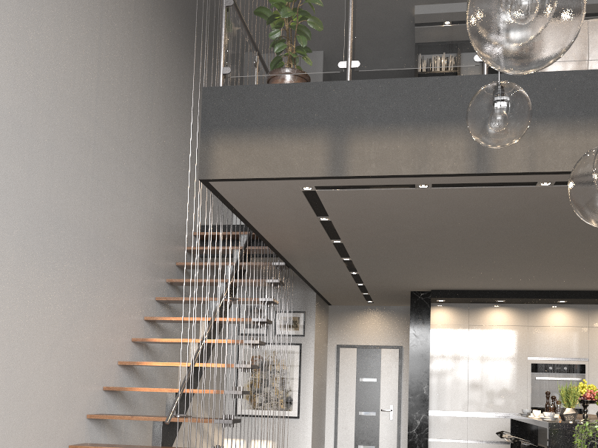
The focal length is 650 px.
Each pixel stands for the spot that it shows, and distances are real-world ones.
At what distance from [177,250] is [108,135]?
1728 millimetres

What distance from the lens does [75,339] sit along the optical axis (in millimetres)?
4878

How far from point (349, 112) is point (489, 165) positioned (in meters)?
0.90

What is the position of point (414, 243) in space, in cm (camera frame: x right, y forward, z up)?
(100, 565, -17)

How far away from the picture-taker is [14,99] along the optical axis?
4.39 meters

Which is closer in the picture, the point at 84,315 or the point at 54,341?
the point at 54,341

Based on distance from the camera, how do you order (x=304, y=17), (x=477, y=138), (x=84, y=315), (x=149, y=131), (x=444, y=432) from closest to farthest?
(x=477, y=138)
(x=304, y=17)
(x=84, y=315)
(x=149, y=131)
(x=444, y=432)

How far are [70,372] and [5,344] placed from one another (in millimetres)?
798

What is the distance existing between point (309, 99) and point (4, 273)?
2.19m

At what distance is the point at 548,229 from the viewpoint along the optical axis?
503cm

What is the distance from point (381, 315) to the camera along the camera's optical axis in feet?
31.3

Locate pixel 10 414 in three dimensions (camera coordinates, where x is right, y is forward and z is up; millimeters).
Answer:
(-1841, 4045, -1206)

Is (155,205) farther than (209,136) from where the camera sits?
Yes

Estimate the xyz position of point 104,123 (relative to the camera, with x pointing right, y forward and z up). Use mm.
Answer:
(-1576, 5571, 797)

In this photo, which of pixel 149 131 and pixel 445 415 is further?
pixel 445 415

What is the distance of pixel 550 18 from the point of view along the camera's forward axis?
1.32 meters

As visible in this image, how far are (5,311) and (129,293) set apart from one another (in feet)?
5.71

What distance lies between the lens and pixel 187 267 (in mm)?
7055

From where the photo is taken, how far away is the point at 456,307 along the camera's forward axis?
8317 millimetres

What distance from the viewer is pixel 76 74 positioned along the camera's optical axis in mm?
5186

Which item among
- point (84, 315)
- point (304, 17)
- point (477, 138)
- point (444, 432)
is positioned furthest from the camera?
point (444, 432)

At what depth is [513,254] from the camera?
233 inches

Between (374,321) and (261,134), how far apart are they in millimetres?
5843
